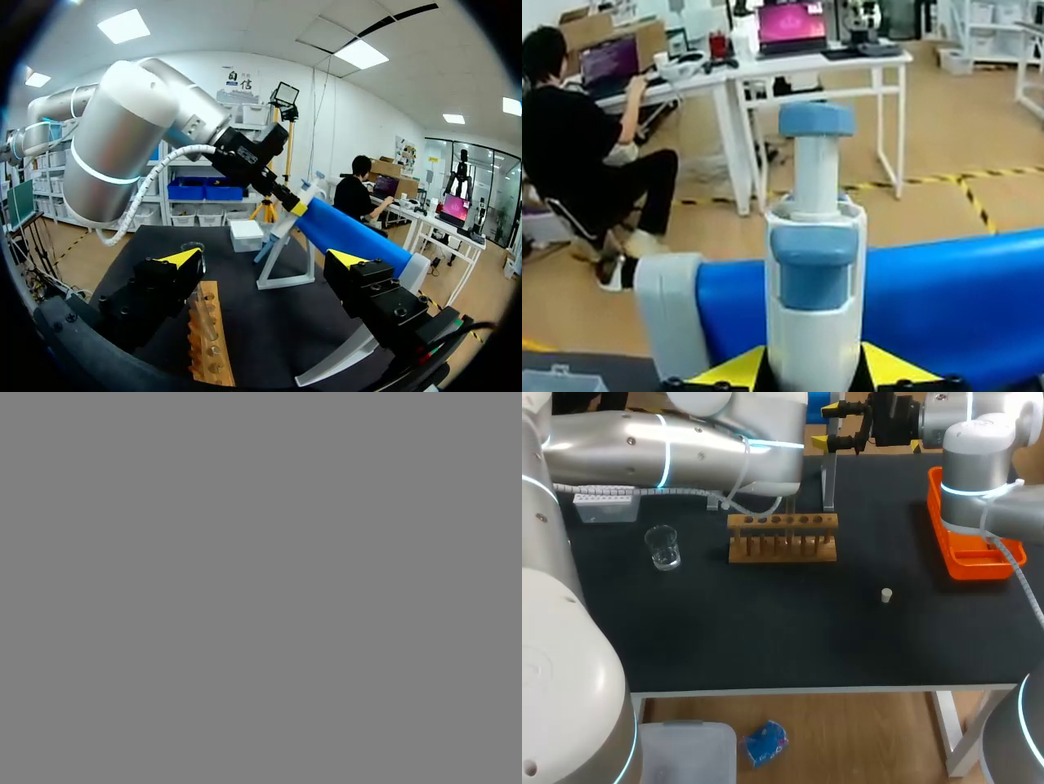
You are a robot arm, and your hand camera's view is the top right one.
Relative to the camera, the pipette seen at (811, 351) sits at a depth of 0.08 metres.
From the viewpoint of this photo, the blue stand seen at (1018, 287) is 0.10 metres away.
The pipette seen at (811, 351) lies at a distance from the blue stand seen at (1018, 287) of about 0.08 metres.
